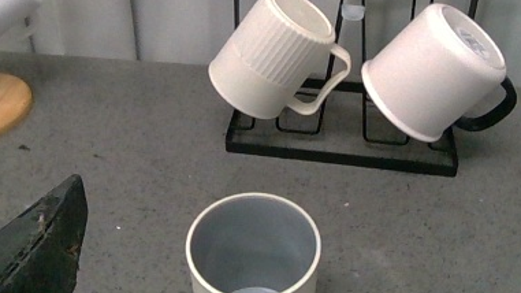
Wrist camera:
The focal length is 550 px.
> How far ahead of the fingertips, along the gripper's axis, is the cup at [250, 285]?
195 mm
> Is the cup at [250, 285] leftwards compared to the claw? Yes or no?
yes
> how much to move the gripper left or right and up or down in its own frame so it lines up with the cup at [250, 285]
12 mm to the left / 276 mm down
